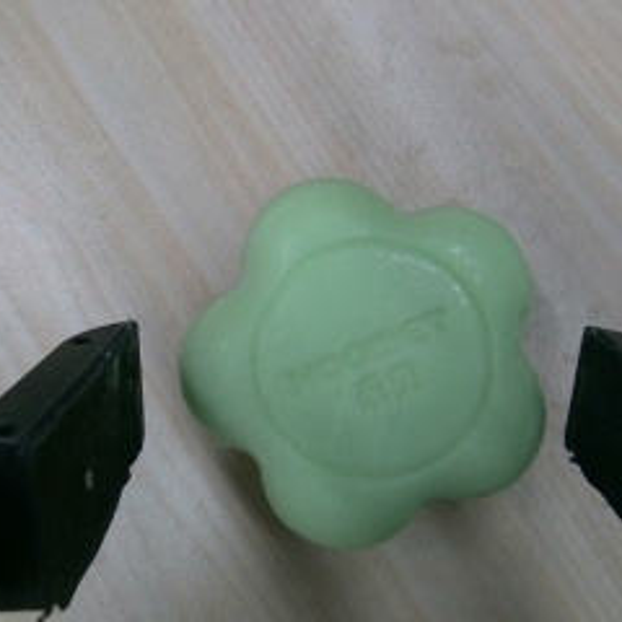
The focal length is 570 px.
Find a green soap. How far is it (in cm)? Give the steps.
Position in the image: (358, 377)
Endpoints: (202, 421), (530, 279)
Size in the image = sqrt((530 - 202)**2 + (421 - 279)**2) = 357 px
Physical size ~ 6.1 cm
Distance from the camera = focal length * physical size / size in the image = 570 * 6.1 / 357 = 9.7 cm
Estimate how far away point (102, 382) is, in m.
0.08
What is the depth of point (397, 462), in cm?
9.1
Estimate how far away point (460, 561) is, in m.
0.13
